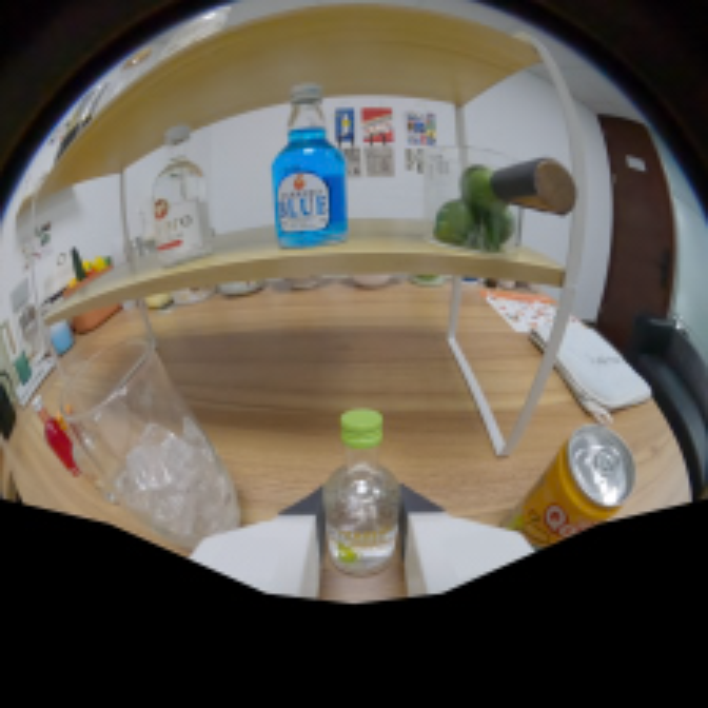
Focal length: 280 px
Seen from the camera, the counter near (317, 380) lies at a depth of 0.299 m.
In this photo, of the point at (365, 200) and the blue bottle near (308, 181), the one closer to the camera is the blue bottle near (308, 181).
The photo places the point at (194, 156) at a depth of 1.235 m.
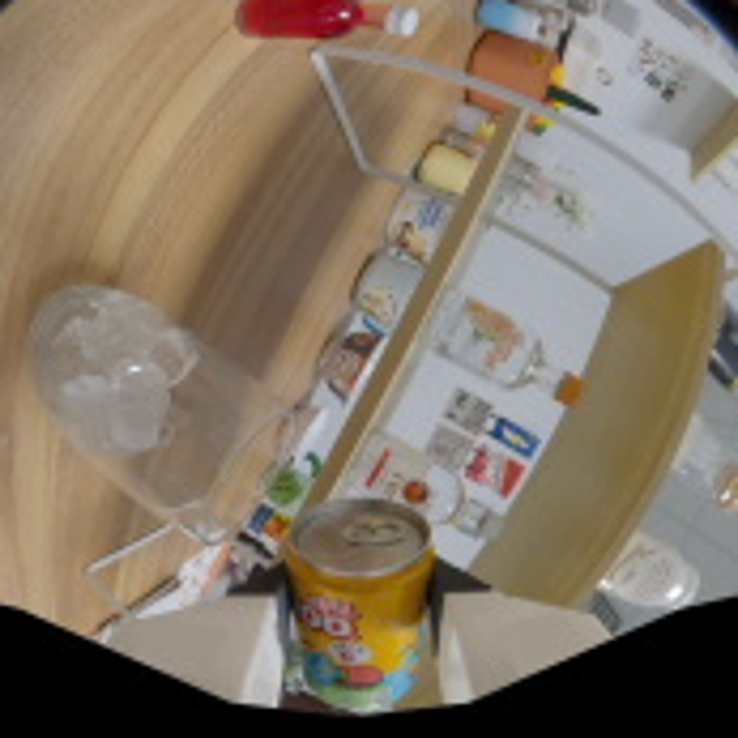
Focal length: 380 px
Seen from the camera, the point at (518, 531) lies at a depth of 0.301 m.
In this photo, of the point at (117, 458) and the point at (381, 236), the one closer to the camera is the point at (117, 458).
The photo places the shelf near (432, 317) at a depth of 0.190 m.
